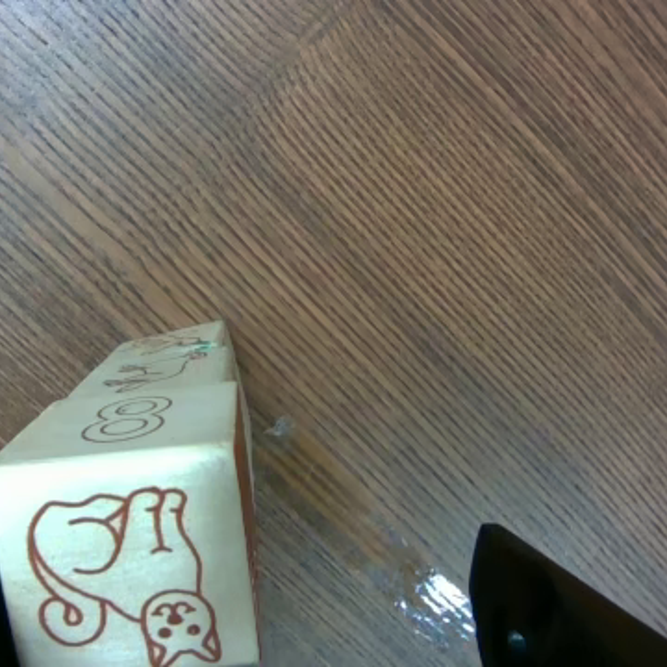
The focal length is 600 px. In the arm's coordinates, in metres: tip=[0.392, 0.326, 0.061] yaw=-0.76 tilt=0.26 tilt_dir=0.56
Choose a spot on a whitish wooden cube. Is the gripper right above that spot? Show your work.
Whitish wooden cube: pixel (115, 488)
Where the gripper would land: (263, 552)
Offset right in the image ≈ -0.019 m
Offset up in the image ≈ 0.020 m
Image right, in the arm's axes = (cos(yaw), sin(yaw)) = (cos(-0.76), sin(-0.76)) = (0.725, -0.689)
Image up, in the arm's axes = (-sin(yaw), cos(yaw)) = (0.689, 0.725)
Move = offset right × image right + offset up × image up = -0.019 × (0.725, -0.689) + 0.020 × (0.689, 0.725) = (0.000, 0.028) m
Target = tip + move = (0.392, 0.326) + (0.000, 0.028) = (0.392, 0.354) m
Length of the move = √(0.000² + 0.028²) = 0.028 m
Lined up (within 0.02 m)? 0.028 ≥ 0.02, so no
